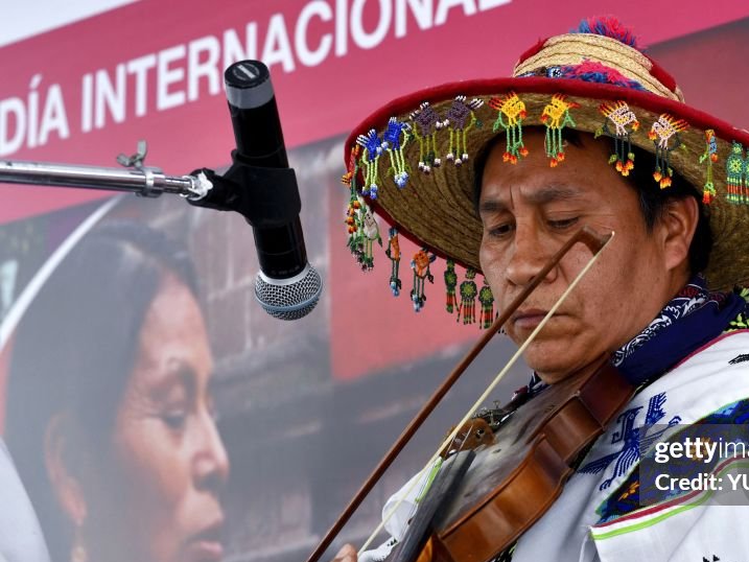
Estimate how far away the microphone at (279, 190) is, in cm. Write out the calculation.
Edges: (235, 62), (297, 319)
Real size across the line of sight: about 20.5 cm
Size in the image = sqrt((297 - 235)^2 + (319 - 62)^2) = 264 px
Focal length: about 5650 px
Distance = focal length * real size / size in the image = 5650 * 20.5 / 264 = 438.7 cm
